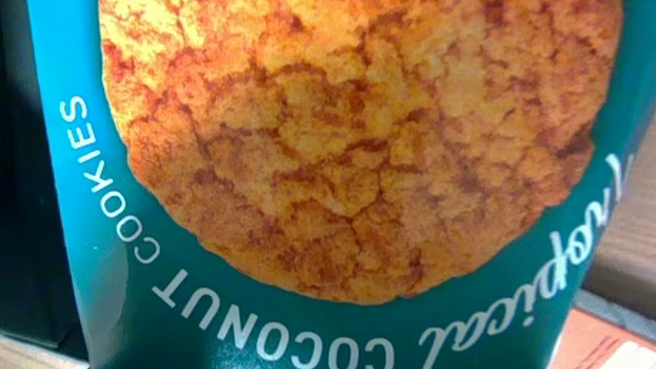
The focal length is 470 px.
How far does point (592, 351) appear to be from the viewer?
0.605 ft

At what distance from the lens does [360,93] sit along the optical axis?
0.053 meters

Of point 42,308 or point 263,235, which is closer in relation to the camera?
point 263,235

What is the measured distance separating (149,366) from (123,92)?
36 millimetres

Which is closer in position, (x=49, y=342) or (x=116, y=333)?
(x=116, y=333)

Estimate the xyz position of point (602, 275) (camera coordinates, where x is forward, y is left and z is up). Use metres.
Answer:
(0.196, -0.112, -0.038)

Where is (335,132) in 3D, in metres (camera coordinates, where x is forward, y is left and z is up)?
(0.054, -0.001, 0.006)

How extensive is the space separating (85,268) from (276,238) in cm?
2.7

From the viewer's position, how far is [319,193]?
2.17 inches

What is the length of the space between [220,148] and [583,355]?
18.7 cm

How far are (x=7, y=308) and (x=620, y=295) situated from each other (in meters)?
0.248

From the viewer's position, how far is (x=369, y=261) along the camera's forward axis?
5.6 centimetres

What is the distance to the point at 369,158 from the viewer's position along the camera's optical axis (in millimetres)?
54

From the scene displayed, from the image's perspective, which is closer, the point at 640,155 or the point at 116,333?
the point at 116,333

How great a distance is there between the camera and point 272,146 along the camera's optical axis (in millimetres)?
55

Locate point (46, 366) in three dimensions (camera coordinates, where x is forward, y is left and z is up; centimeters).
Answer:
(28.3, 18.3, -11.9)

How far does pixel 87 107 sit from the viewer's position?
2.22 inches

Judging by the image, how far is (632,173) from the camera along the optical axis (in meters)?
0.178

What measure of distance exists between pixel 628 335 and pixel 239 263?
181 mm

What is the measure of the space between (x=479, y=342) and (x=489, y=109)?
1.10 inches

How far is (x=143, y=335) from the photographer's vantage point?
0.059 meters
